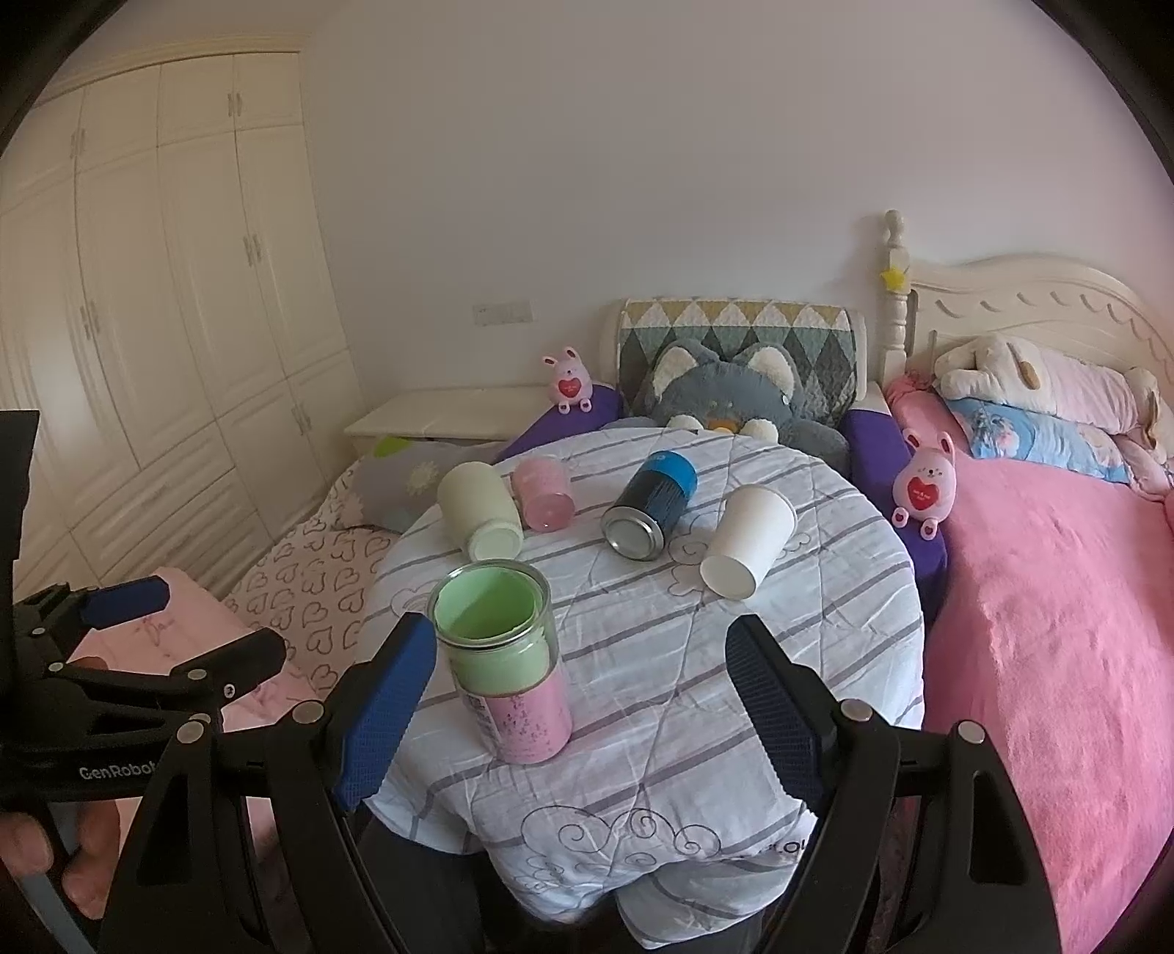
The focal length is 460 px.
Knock the pale green cup at (475, 498) into the white paper cup at (760, 518): which way does the white paper cup at (760, 518) go on camera, left or right?

right

Would choosing the pale green cup at (475, 498) be an error if the request was for whichever of the pale green cup at (475, 498) and the white paper cup at (760, 518) is further left in the image?

no

